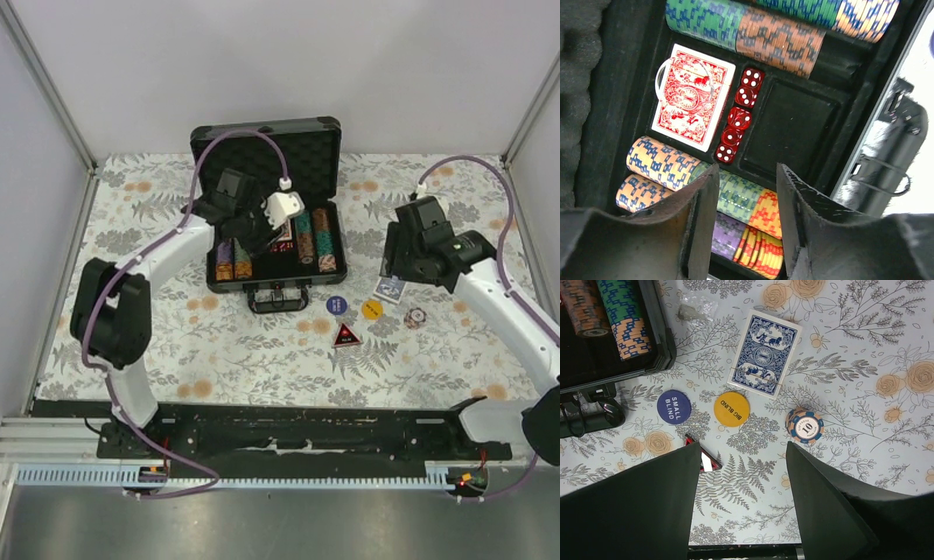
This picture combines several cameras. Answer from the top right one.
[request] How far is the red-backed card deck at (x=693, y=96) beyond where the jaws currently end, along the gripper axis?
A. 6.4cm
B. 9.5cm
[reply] B.
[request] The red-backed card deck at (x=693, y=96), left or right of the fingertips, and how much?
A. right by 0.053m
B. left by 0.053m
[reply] B.
